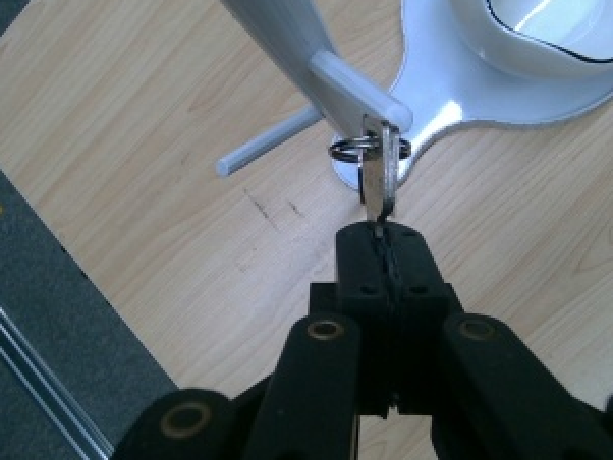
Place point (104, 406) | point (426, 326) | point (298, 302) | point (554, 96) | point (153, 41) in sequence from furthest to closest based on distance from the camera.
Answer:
1. point (104, 406)
2. point (153, 41)
3. point (298, 302)
4. point (554, 96)
5. point (426, 326)

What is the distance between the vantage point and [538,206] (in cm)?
29.3

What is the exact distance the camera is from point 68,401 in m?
1.11

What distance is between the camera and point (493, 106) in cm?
29.0

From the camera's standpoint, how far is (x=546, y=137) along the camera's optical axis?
29.2cm

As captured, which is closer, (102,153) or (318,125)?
(318,125)

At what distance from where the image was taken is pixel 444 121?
297 millimetres

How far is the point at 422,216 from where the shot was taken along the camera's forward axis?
31.1cm

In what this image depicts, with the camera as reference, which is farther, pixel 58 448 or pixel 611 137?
pixel 58 448

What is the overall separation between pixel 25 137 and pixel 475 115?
374 millimetres

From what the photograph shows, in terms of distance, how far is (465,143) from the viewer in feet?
1.00

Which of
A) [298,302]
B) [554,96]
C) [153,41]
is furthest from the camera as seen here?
[153,41]

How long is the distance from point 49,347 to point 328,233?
1.07 meters

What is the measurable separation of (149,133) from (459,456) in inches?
13.96

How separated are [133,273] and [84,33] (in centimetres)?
20.9

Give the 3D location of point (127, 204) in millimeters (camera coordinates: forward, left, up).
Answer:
(371, 146, 21)

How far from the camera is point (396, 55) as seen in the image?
1.047 feet

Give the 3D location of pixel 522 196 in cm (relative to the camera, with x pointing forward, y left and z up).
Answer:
(29.5, -14.8, 2.3)

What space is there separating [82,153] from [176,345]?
180 millimetres

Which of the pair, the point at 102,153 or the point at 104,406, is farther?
the point at 104,406

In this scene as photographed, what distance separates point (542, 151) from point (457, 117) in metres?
0.06

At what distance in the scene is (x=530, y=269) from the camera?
293 mm

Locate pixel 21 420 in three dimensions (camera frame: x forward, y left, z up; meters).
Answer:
(1.145, 0.719, -0.482)
